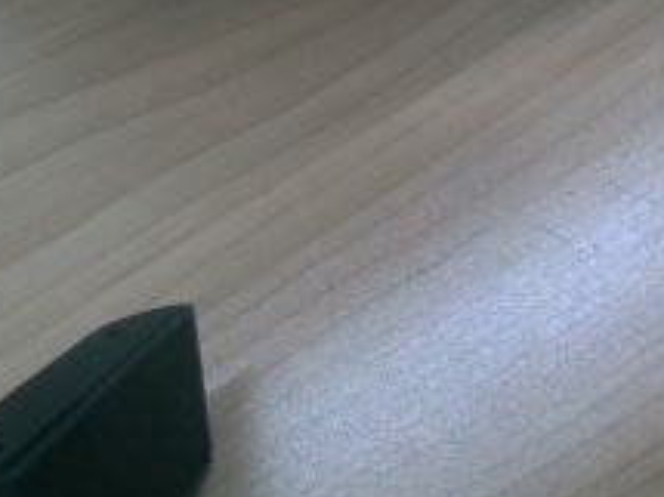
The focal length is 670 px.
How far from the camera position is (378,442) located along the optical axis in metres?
0.13

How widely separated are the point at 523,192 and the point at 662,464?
2.66 inches

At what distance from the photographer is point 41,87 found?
19.5cm

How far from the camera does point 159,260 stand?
160 mm

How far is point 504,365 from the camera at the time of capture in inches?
5.14

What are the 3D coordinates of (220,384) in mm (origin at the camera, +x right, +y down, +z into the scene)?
(-22, 28, 141)

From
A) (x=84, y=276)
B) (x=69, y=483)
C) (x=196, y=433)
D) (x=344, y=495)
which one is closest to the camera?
(x=69, y=483)

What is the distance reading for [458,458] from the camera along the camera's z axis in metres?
0.12

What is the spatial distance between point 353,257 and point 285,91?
0.177 ft

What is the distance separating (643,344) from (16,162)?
0.509 feet

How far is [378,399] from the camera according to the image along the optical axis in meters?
0.13

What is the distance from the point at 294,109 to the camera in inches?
6.95

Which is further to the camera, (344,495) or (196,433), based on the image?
(344,495)

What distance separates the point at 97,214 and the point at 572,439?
4.68 inches

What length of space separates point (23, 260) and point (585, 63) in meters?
0.14

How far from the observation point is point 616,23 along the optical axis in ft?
0.57

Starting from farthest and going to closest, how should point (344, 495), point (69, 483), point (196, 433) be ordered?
point (344, 495)
point (196, 433)
point (69, 483)

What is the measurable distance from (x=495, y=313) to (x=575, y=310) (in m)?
0.02

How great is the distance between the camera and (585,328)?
0.431 ft

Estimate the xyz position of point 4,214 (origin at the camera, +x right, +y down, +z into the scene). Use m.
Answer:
(-0.075, -0.007, 0.175)

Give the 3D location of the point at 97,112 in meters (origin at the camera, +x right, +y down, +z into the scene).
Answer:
(-0.058, -0.034, 0.187)

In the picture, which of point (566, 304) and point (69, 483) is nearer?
point (69, 483)

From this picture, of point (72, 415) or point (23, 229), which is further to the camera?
point (23, 229)
